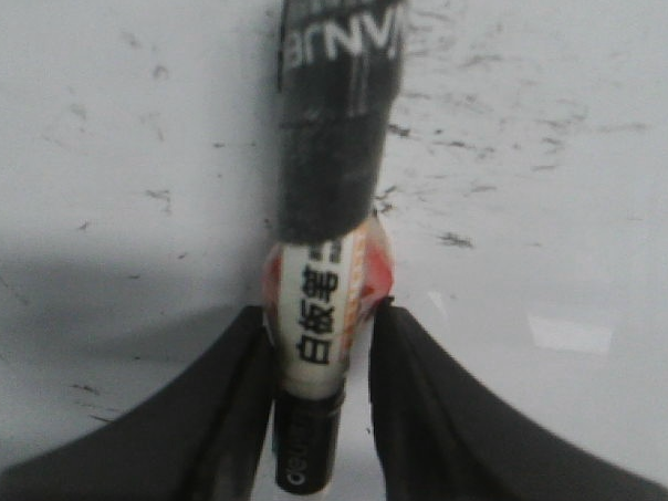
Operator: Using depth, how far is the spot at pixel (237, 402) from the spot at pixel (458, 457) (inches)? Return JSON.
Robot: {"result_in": 1.4}
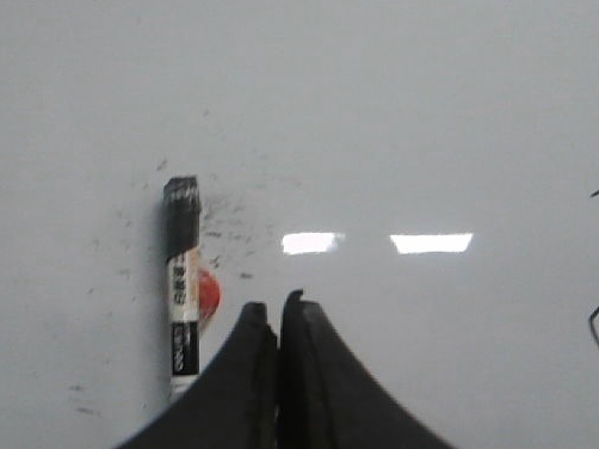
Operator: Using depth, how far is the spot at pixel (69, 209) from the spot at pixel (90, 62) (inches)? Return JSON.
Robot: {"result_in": 3.4}
